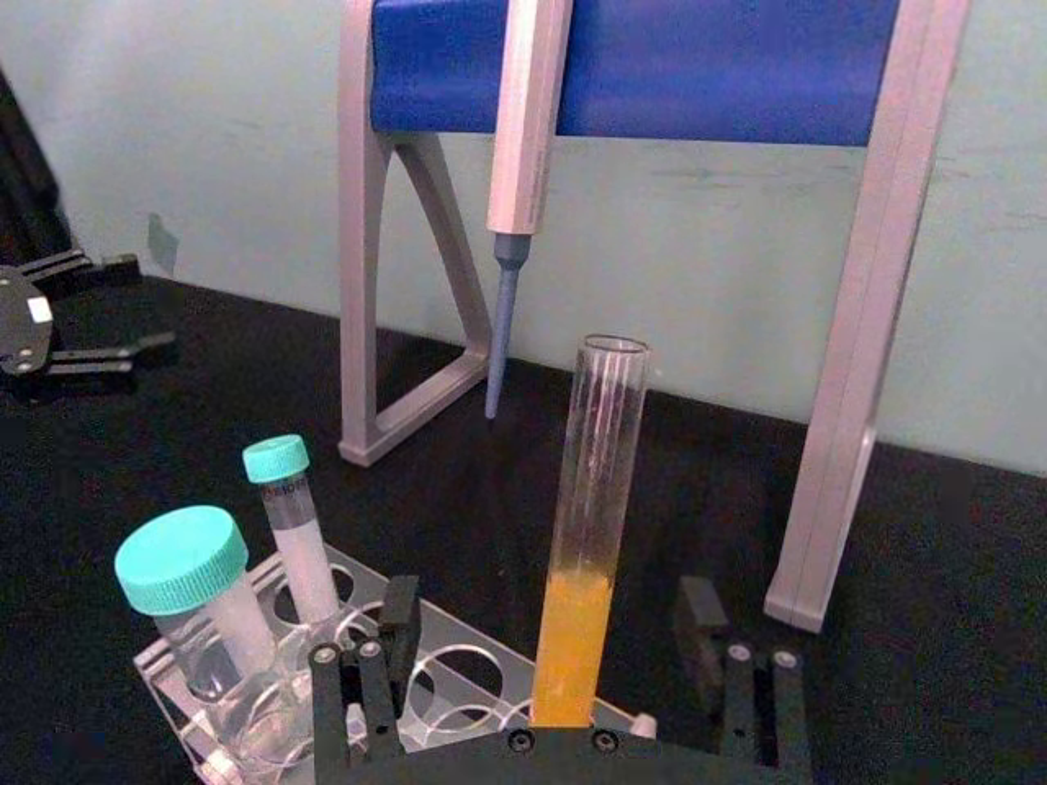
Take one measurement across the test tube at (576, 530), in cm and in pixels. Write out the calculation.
Actual size ≈ 1.7 cm
Edge pixels: (554, 527), (619, 537)
Apparent size = √((619 − 554)² + (537 − 527)²) = 66 px
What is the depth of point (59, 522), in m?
0.398
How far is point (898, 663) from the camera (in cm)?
27.8
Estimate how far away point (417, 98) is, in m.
0.343
